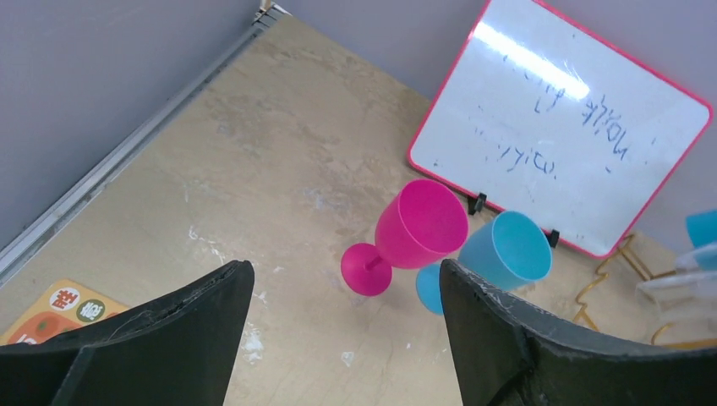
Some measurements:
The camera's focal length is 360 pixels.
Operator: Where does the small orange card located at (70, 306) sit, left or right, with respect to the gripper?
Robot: left
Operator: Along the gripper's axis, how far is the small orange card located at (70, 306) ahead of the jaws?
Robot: 7.7 centimeters
